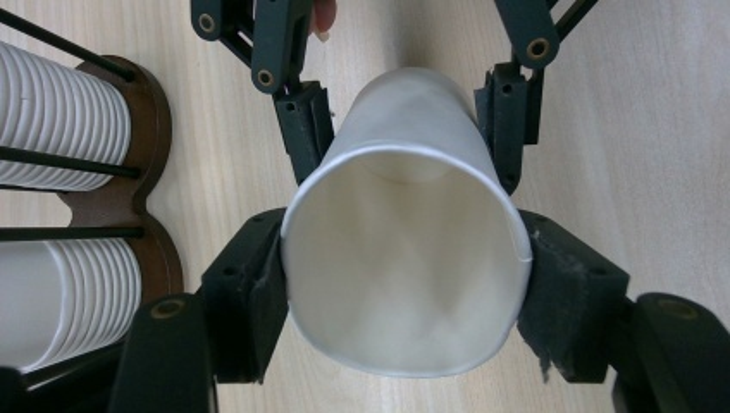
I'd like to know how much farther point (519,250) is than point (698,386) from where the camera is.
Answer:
2.4 cm
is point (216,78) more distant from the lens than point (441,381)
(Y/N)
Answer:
Y
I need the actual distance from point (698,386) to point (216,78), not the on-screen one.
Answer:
25.2 cm
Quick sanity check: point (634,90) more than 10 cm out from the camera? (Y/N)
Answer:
Y
